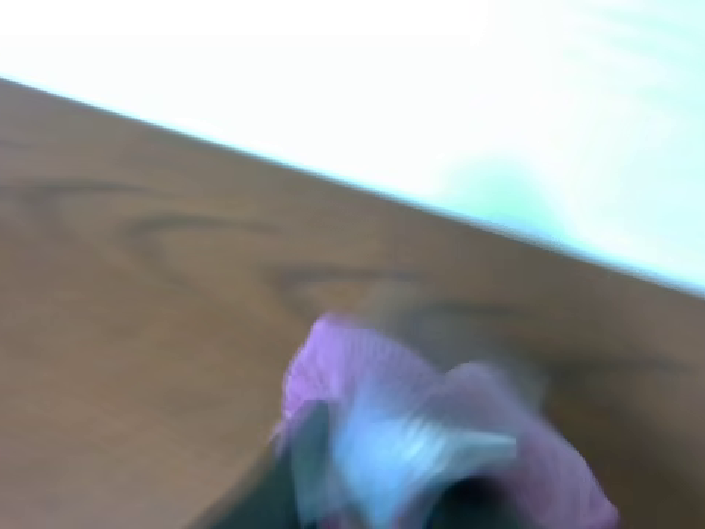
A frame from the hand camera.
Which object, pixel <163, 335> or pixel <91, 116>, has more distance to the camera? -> Pixel <91, 116>.
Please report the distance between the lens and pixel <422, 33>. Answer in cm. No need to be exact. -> About 30 cm.
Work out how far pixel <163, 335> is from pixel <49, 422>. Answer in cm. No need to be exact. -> About 8 cm.
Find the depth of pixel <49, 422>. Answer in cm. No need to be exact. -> About 27 cm.
